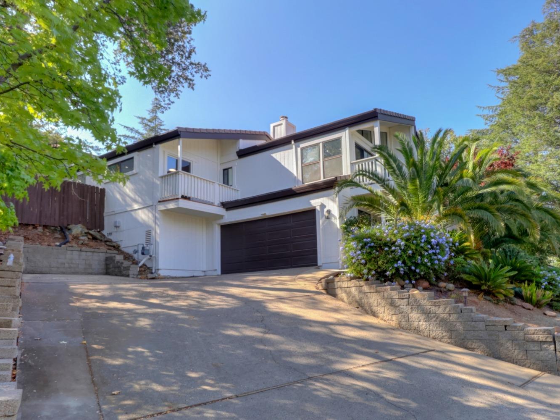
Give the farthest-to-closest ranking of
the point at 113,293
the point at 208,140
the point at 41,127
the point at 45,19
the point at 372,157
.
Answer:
the point at 208,140, the point at 372,157, the point at 113,293, the point at 41,127, the point at 45,19

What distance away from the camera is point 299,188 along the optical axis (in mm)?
14323

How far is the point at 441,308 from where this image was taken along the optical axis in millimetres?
6843

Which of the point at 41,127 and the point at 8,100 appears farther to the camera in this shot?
the point at 41,127

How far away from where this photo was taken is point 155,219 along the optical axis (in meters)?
14.7

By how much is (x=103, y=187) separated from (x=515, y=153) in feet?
66.0

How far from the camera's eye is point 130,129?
36.3 meters

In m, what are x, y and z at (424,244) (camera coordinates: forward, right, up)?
(8.01, 2.97, -0.71)

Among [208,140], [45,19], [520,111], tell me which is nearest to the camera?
[45,19]

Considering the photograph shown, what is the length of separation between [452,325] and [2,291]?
7001mm

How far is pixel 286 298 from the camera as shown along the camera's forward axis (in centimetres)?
854

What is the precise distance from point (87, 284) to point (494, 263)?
32.9ft

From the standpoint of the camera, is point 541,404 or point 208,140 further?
point 208,140

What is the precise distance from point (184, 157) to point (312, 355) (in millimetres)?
11980

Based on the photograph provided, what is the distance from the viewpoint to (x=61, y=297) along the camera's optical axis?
24.9 ft

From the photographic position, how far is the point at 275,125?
1773cm

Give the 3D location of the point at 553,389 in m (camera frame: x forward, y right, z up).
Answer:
(5.15, 3.61, -2.36)

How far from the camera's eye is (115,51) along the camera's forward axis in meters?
12.6

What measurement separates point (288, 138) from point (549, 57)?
57.7 ft

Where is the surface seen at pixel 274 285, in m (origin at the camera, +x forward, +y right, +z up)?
(10.15, -0.14, -1.97)

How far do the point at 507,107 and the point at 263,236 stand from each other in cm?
1804

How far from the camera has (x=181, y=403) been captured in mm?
3895

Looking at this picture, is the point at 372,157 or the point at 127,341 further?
the point at 372,157
